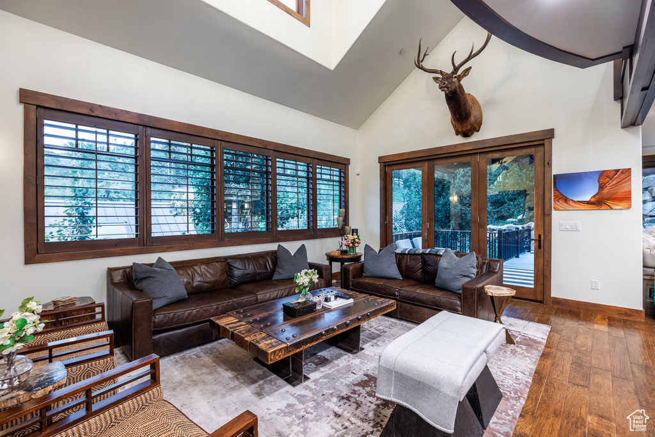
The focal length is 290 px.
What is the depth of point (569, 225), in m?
3.885
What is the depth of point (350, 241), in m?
4.770
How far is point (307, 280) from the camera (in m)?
2.633
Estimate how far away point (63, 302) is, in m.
2.520
